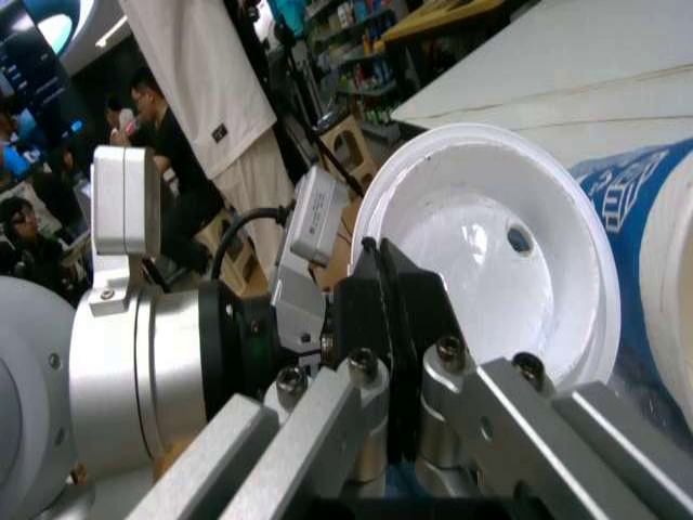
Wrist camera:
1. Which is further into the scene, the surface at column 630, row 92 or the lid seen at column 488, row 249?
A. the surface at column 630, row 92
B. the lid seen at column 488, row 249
A
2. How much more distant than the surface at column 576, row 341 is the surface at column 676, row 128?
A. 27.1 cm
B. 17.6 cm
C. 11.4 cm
B
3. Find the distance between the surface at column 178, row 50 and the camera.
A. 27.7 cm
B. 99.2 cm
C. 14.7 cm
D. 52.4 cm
B
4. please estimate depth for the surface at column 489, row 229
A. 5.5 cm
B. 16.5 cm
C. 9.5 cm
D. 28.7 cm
B
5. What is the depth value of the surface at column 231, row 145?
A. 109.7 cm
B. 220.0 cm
A
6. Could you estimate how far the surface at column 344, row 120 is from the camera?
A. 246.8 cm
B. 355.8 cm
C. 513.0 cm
A
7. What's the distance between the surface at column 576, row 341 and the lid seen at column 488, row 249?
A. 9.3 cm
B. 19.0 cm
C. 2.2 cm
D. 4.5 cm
D
